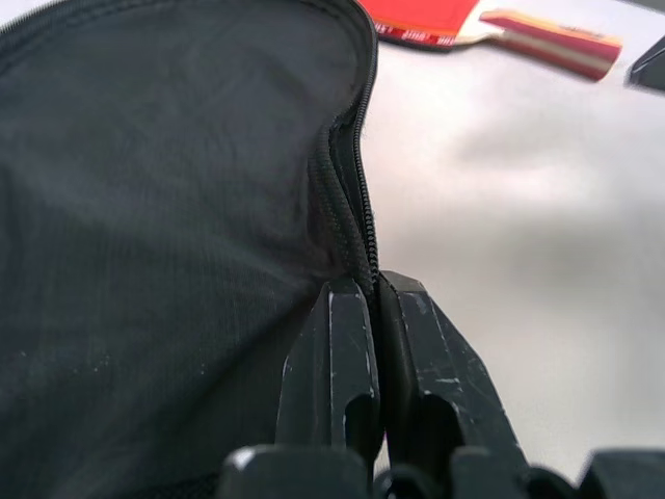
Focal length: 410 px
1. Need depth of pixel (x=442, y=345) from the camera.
6.9 cm.
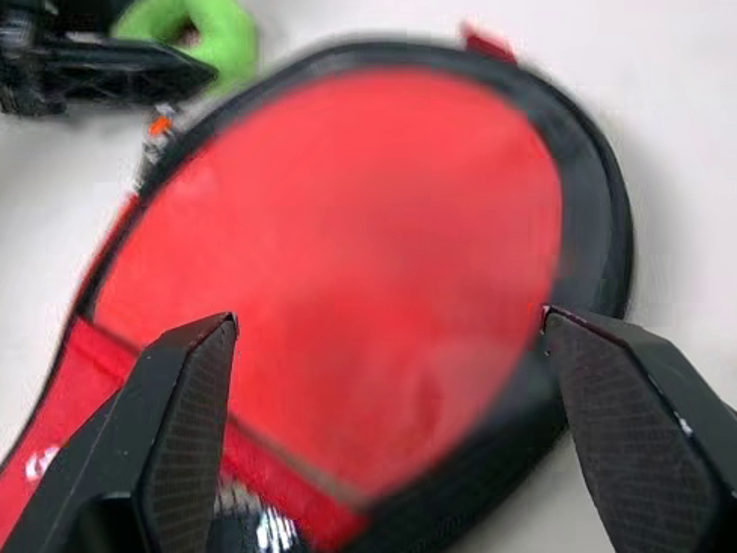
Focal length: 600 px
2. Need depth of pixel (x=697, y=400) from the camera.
7.2 cm.
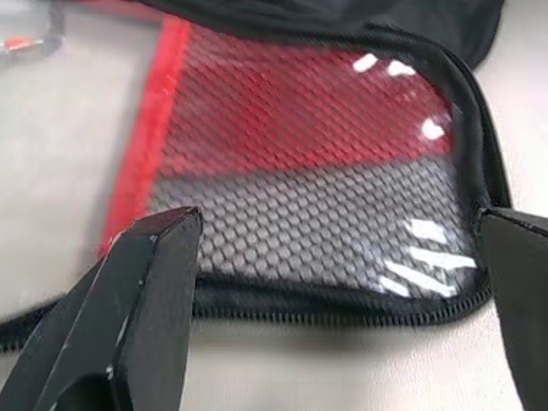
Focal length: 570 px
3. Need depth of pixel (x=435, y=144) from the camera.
19.1 cm.
